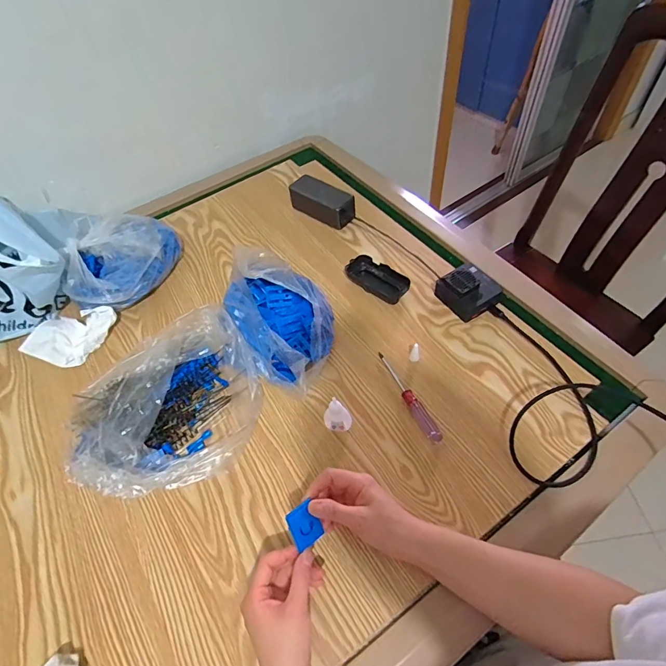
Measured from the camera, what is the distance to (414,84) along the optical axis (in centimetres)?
118.3

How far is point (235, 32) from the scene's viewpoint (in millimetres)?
933

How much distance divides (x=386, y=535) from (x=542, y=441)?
9.66 inches

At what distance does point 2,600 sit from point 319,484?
1.270 ft

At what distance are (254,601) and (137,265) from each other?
1.737 ft

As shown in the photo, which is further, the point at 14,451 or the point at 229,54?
the point at 229,54

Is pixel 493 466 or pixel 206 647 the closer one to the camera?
pixel 206 647

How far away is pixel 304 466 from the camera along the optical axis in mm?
522

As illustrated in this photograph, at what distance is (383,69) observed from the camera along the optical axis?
1.08 meters

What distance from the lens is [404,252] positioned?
708mm

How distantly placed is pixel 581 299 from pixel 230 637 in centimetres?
109.2

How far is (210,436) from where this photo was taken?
555 millimetres

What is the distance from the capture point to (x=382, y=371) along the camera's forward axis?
59.1 cm

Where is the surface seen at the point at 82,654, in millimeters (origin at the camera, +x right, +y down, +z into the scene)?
(-261, 334, 424)

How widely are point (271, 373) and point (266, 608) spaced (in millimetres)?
287

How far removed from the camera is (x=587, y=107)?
3.023 ft

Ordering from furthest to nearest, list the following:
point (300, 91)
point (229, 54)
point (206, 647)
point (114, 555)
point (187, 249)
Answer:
1. point (300, 91)
2. point (229, 54)
3. point (187, 249)
4. point (114, 555)
5. point (206, 647)

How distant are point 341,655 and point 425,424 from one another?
10.41 inches

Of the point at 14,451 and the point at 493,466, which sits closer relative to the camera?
the point at 493,466

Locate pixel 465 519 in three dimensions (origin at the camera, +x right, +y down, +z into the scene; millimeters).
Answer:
(154, 216, 473)

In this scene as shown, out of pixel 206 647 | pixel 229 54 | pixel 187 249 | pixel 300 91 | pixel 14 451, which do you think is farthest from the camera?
pixel 300 91

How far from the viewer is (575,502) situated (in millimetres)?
550

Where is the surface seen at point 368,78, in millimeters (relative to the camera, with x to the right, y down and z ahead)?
(92, -668, 1070)
